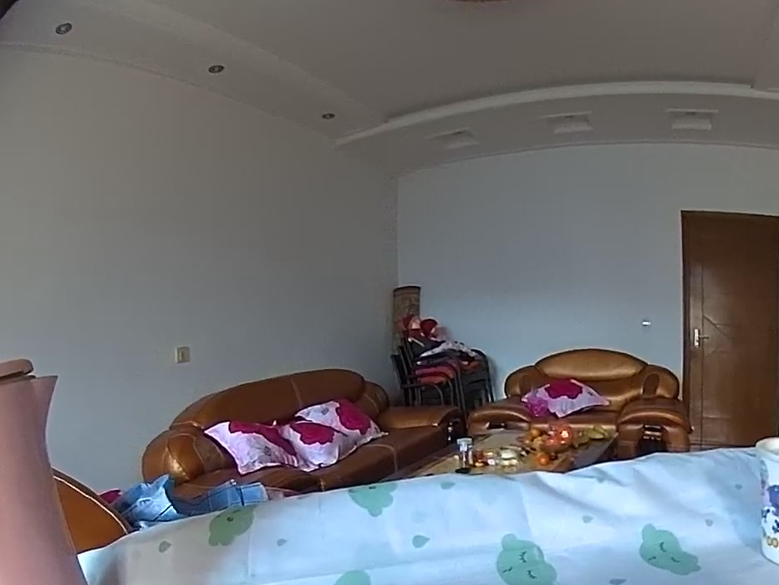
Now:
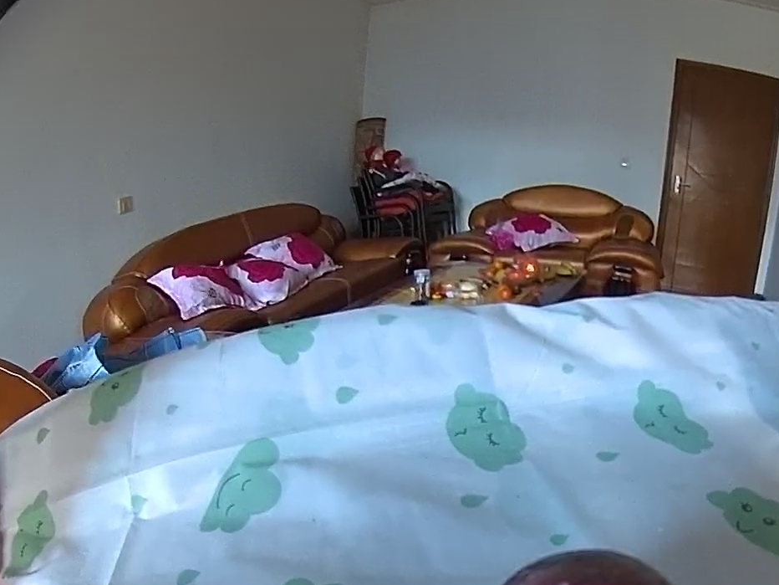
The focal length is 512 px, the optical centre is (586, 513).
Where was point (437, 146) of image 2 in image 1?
[467, 312]
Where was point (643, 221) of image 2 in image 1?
[668, 378]
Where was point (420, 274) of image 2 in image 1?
[462, 442]
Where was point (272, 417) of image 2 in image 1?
[364, 555]
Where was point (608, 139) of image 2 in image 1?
[627, 300]
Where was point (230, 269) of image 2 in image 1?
[283, 430]
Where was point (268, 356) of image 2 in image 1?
[358, 510]
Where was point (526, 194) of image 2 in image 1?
[556, 360]
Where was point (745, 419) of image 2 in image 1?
[730, 546]
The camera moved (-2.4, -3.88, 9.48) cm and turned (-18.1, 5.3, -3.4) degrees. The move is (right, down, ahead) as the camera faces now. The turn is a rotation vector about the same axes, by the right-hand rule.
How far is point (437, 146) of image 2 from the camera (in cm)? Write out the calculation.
Match in image 1: (467, 312)
Lens distortion: too large to triangulate
Depth ≈ 327.1 cm
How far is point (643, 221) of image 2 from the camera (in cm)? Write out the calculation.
Match in image 1: (668, 378)
Lens distortion: too large to triangulate
Depth ≈ 325.0 cm
